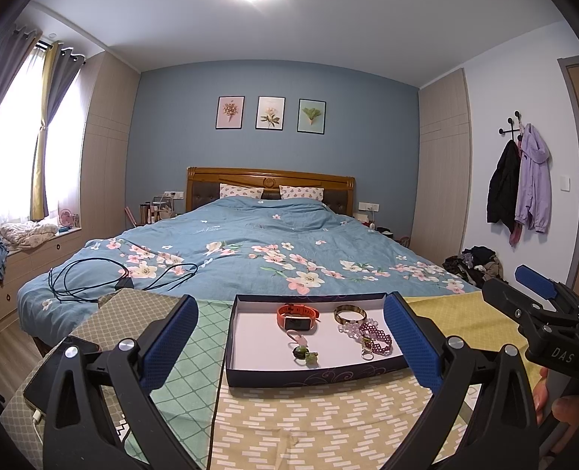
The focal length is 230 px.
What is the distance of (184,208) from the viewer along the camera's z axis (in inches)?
92.87

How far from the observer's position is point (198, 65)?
6.669 feet

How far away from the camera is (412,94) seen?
87.09 inches

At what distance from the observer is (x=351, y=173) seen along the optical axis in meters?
2.405

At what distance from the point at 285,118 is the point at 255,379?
8.102ft

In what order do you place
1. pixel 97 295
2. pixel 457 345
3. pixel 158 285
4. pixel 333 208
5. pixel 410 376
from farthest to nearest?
1. pixel 333 208
2. pixel 158 285
3. pixel 97 295
4. pixel 410 376
5. pixel 457 345

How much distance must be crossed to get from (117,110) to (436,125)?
11.897ft

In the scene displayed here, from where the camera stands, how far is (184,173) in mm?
2310

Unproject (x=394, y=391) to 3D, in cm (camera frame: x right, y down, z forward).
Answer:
(12.7, 19.3, 21.1)

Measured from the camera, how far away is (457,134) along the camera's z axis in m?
1.644

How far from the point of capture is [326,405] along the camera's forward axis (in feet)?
0.656

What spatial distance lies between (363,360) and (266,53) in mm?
2752

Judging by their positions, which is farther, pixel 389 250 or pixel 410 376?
pixel 389 250

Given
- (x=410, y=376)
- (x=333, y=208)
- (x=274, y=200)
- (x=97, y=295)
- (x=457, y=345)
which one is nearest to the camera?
(x=457, y=345)

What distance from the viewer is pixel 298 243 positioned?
1138 mm

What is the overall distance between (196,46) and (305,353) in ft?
9.023

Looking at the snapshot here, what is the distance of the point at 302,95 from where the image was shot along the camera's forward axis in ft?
7.200

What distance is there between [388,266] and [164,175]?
96.62 inches

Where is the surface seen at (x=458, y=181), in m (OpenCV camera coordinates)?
(1.620, -0.505, 1.728)

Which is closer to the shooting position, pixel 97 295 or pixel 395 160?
pixel 97 295

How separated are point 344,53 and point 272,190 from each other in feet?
5.582

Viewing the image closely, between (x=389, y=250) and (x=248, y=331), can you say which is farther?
(x=389, y=250)

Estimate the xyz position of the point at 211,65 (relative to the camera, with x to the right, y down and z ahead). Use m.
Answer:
(-0.930, -1.996, 2.045)
